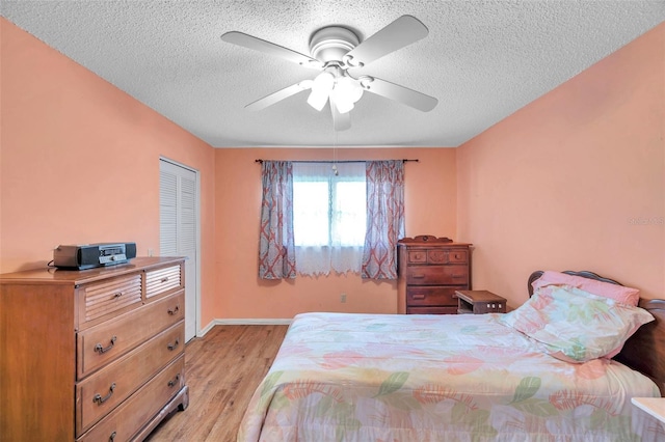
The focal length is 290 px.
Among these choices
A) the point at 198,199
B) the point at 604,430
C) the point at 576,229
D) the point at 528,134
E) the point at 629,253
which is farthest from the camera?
the point at 198,199

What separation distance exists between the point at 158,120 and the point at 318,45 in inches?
77.2

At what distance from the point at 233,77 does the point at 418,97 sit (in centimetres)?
131

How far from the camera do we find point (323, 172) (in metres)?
4.05

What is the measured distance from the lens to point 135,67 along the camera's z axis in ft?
6.53

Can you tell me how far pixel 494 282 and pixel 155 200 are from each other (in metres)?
3.54

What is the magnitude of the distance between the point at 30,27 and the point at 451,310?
413 cm

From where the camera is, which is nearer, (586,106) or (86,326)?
(86,326)

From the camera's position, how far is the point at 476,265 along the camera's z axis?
3561 mm

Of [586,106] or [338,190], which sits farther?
[338,190]

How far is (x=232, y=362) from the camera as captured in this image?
2996 mm

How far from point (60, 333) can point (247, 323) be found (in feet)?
9.51

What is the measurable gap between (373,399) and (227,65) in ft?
7.17

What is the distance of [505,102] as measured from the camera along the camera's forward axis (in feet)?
8.39

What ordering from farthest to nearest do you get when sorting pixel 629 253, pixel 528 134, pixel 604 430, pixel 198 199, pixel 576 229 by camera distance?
1. pixel 198 199
2. pixel 528 134
3. pixel 576 229
4. pixel 629 253
5. pixel 604 430

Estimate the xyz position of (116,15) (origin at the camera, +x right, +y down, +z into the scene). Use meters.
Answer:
(-1.09, -1.04, 1.48)

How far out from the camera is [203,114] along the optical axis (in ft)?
9.34

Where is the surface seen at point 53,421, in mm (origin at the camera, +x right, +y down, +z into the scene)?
(-1277, 920, 1347)

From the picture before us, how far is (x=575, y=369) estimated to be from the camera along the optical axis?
1521mm

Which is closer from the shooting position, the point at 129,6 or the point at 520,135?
the point at 129,6

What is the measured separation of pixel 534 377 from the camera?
147 cm

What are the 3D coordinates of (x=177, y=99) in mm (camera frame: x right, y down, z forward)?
(-1315, -1033, 2490)

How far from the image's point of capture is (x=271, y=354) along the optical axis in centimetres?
320
